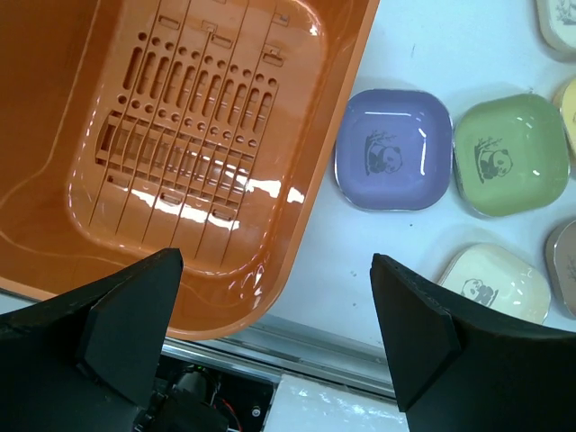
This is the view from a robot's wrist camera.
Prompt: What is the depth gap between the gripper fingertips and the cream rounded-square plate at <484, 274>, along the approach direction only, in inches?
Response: Close to 6.4 inches.

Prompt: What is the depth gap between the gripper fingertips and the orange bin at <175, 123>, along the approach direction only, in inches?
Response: Close to 10.5 inches.

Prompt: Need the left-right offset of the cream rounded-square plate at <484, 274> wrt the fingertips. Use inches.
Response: 10.6 inches to the right or so.

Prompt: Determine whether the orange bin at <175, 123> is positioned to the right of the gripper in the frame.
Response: no

